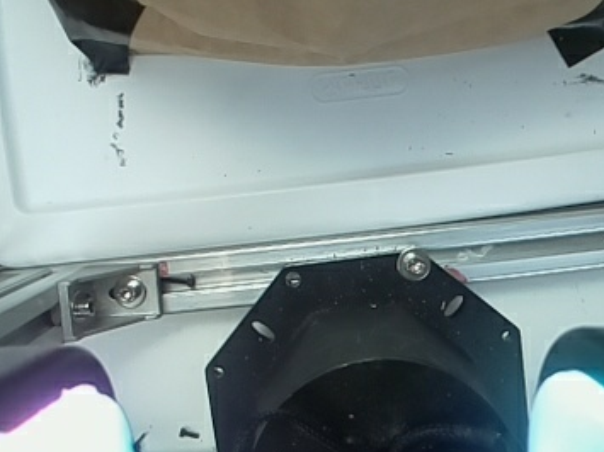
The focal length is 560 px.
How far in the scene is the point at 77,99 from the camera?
280 mm

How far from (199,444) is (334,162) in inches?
6.13

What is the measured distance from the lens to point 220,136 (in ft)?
0.91

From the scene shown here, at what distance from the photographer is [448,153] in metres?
0.27

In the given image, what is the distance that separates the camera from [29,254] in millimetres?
284

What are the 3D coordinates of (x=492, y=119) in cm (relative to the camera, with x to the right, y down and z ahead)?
(9.4, -5.2, 27.2)

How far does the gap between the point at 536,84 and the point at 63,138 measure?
238mm

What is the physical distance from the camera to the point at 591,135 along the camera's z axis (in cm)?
27.0

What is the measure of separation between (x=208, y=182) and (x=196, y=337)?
0.08 m

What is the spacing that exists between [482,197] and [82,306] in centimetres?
20.4

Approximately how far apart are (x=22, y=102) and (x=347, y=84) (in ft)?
0.54

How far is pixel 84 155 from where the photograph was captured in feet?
0.92

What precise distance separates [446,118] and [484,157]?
0.087 feet

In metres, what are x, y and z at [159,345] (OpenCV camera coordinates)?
(-0.071, 0.060, 0.286)

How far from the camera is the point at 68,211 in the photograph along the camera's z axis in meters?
0.28

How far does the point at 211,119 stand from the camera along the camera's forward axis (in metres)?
0.28

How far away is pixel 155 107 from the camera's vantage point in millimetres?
279

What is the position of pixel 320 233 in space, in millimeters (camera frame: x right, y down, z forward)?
(9, 4, 277)
